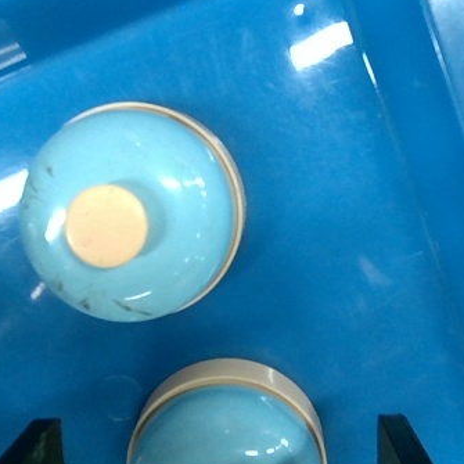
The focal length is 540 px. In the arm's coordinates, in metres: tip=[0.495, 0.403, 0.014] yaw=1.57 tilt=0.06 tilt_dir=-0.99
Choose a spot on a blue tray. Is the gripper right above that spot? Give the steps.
Blue tray: at (315, 27)
Going straight down, the gripper lands at: (219, 425)
Error right in the picture ≈ 0.030 m
Error up in the picture ≈ 0.120 m
Picture right, in the arm's axes = (cos(yaw), sin(yaw)) = (cos(1.57), sin(1.57)) = (0.001, 1.000)
Picture up, in the arm's axes = (-sin(yaw), cos(yaw)) = (-1.000, 0.001)
Move = error right * picture right + error up * picture up = 0.030 * (0.001, 1.000) + 0.120 * (-1.000, 0.001) = (-0.120, 0.030) m
Target = tip + move = (0.495, 0.403) + (-0.120, 0.030) = (0.375, 0.433) m
Distance to move = sqrt((-0.120)^2 + 0.030^2) = 0.124 m
Lined up (within 0.02 m)? 0.124 >= 0.02, so no
